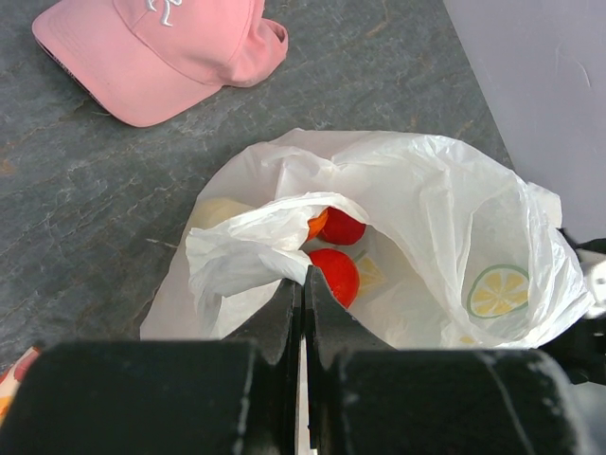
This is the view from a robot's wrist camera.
Q: Depth reading at the surface at (333, 215)? Use centimeters.
A: 45.0 centimeters
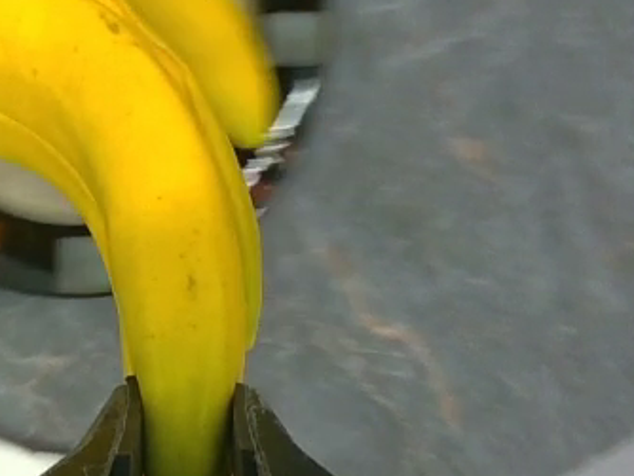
Q: Depth reading at the surface at (530, 215)? Use centimeters.
A: 47.9 centimeters
